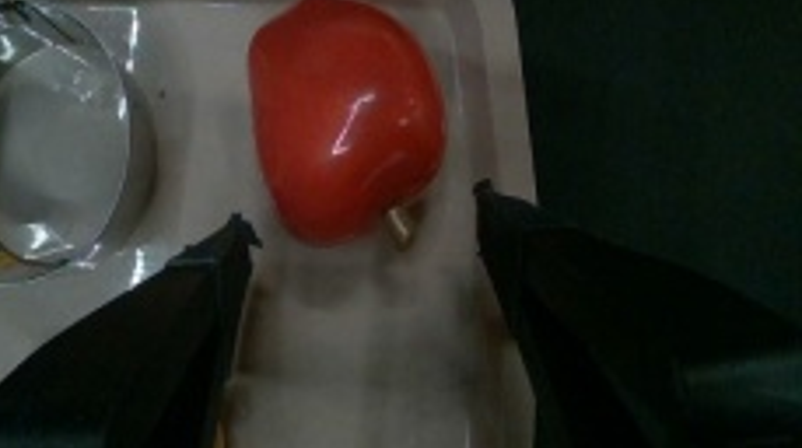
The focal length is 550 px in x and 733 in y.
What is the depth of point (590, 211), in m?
0.202
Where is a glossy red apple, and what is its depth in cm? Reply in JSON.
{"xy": [348, 117], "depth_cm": 13.5}
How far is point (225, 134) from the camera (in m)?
0.183
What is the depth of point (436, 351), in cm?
18.7
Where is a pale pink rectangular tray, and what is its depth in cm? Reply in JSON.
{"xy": [485, 446], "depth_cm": 18.1}
